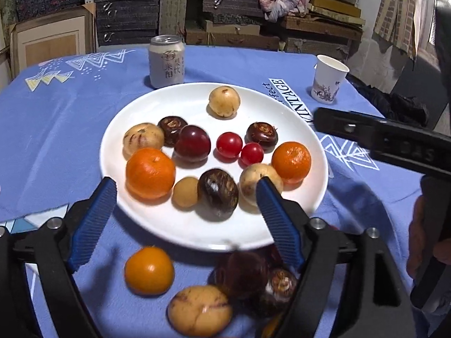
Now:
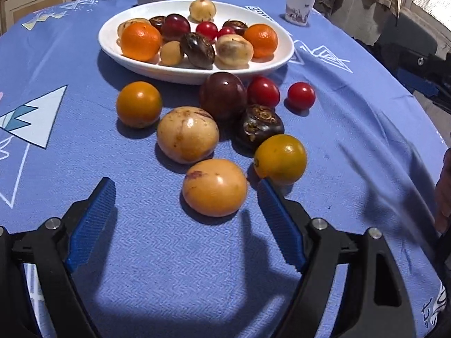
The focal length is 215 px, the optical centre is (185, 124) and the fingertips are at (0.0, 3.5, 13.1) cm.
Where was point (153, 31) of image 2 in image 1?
[166, 161]
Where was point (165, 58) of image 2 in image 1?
[179, 198]
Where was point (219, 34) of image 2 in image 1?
[244, 153]
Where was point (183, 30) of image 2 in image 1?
[201, 150]
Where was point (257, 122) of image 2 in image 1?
[274, 297]
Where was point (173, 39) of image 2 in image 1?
[189, 164]
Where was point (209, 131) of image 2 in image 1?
[223, 321]
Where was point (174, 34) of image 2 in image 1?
[190, 155]
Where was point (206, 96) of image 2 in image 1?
[224, 278]
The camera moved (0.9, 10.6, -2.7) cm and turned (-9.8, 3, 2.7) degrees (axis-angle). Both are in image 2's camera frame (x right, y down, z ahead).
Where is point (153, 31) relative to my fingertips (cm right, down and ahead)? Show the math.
In image 1: (166, 161)
Lens distortion: too large to triangulate
Depth ≈ 21.6 cm
Right of the camera ≈ -3.4 cm
Down from the camera ≈ -10.2 cm
From the fingertips = (right, down, depth) - fingertips = (-3.4, -10.2, 21.6) - (0.0, 3.5, 13.1) = (-3.4, -13.7, 8.5) cm
Between the fingers? no
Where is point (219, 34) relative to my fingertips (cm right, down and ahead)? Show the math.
In image 1: (244, 153)
Lens distortion: too large to triangulate
Depth ≈ 26.0 cm
Right of the camera ≈ 4.4 cm
Down from the camera ≈ -11.8 cm
From the fingertips = (right, down, depth) - fingertips = (4.4, -11.8, 26.0) - (0.0, 3.5, 13.1) = (4.4, -15.3, 12.9) cm
Between the fingers? no
